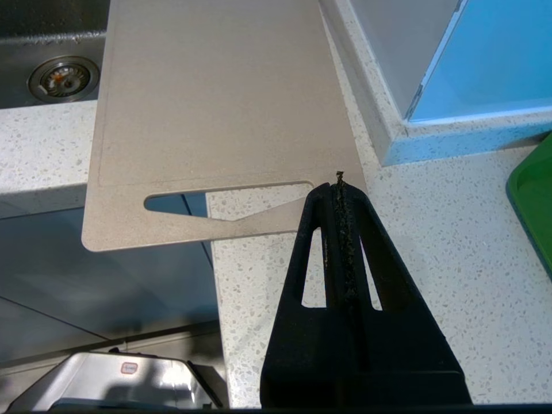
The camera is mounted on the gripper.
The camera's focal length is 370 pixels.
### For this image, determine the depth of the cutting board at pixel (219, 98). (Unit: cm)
36.2 cm

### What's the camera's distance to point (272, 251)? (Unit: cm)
29.8 cm

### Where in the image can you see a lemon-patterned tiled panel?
I can't answer that: there isn't a lemon-patterned tiled panel in the photo.

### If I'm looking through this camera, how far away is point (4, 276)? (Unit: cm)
48.3 cm

